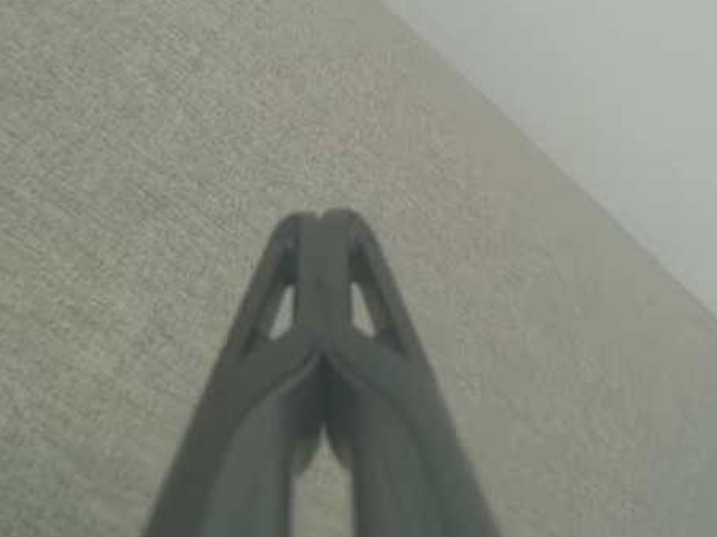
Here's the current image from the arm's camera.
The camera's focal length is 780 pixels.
Query: Along the viewing direction, how far away is the surface at <174, 404>? [centimeters]
Result: 20.5 centimeters
Query: Please estimate how far the surface at <342, 53> lies from the surface at <143, 310>. [centimeters]
Result: 19.1 centimeters
Query: What depth does the camera see the surface at <660, 185> at? [centimeters]
Result: 71.2 centimeters
Query: Can you tell how far the surface at <701, 328> is from the camera? [centimeters]
Result: 51.6 centimeters
Query: How far from the camera would you say the surface at <143, 310> is? [centimeters]
Result: 21.1 centimeters
